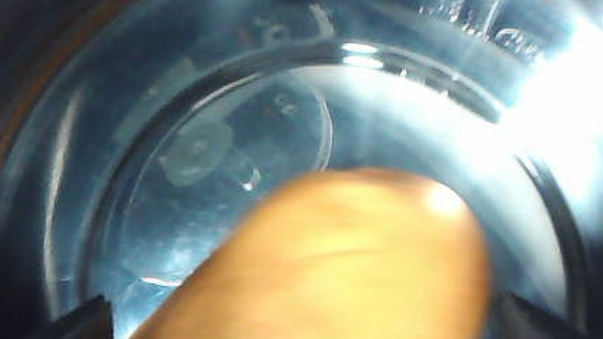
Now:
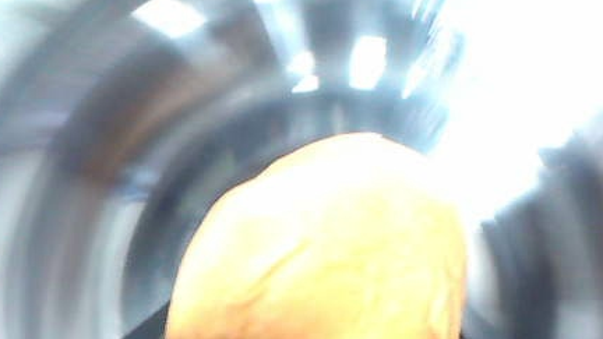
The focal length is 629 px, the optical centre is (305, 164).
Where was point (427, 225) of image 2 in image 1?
moved
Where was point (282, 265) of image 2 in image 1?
moved
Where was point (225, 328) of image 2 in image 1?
moved
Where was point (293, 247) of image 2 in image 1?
moved
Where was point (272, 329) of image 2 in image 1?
moved
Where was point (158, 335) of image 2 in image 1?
on the gripper
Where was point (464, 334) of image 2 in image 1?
on the gripper
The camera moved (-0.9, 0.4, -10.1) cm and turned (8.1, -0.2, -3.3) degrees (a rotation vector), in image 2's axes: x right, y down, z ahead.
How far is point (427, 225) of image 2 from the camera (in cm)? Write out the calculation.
Match in image 1: it moved, so can't triangulate
Depth ~ 9.3 cm
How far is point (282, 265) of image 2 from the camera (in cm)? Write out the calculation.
Match in image 1: it moved, so can't triangulate
Depth ~ 8.8 cm
